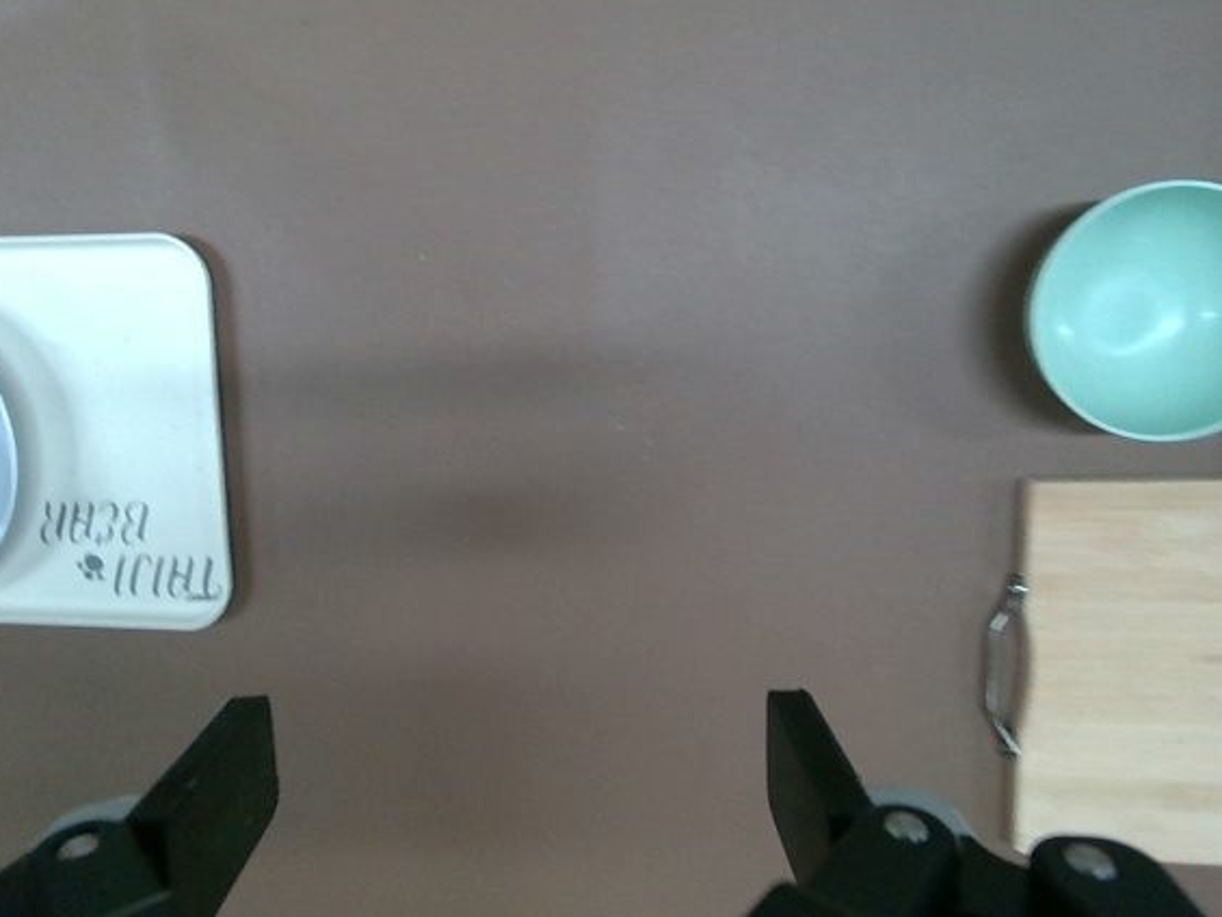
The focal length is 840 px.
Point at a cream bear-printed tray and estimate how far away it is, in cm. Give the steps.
Position in the image: (89, 327)
Edges: (56, 238), (56, 623)
Span in the image = 623 − 238 = 385 px
True span ≈ 26.7 cm
Depth = focal length × true span ÷ span in the image = 840 × 26.7 ÷ 385 = 58.3 cm
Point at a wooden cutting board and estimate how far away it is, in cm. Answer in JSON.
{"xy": [1143, 727], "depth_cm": 49.6}
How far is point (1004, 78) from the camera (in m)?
0.470
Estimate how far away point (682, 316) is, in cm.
50.9
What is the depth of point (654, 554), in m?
0.530
